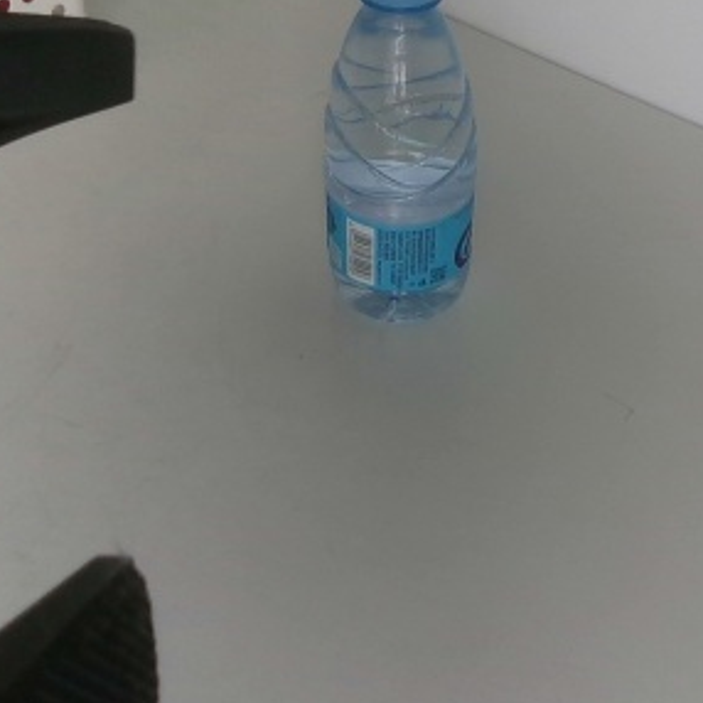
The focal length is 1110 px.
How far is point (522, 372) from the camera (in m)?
0.50
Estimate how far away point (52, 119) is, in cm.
30.3
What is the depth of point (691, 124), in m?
0.65
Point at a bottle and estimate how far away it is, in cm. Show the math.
Position in the image: (396, 121)
Opposite edges: (325, 130), (473, 130)
Apparent span = 473 - 325 = 148 px
True span ≈ 6.2 cm
Distance from the camera = focal length · true span / apparent span = 1110 · 6.2 / 148 = 46.5 cm
